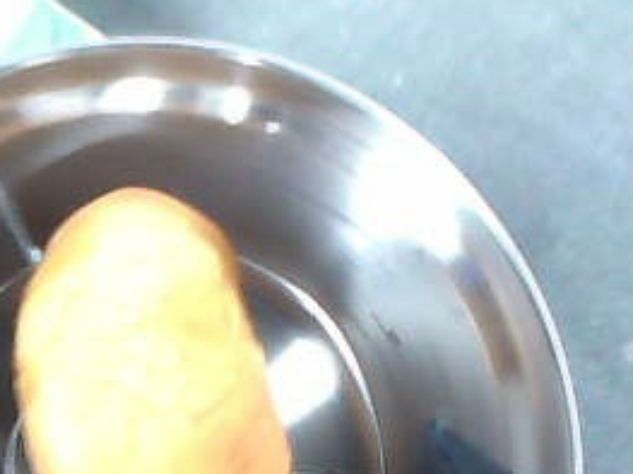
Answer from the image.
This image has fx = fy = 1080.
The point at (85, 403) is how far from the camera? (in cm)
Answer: Approx. 19.6 cm.
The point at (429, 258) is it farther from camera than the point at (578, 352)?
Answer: No.
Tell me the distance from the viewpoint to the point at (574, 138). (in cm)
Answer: Approx. 38.8 cm.
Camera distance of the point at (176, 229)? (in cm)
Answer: Approx. 21.4 cm.
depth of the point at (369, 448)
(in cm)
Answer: Approx. 24.0 cm.
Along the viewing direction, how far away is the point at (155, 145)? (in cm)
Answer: Approx. 22.5 cm.
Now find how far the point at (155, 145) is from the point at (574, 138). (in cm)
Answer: Approx. 20.3 cm.
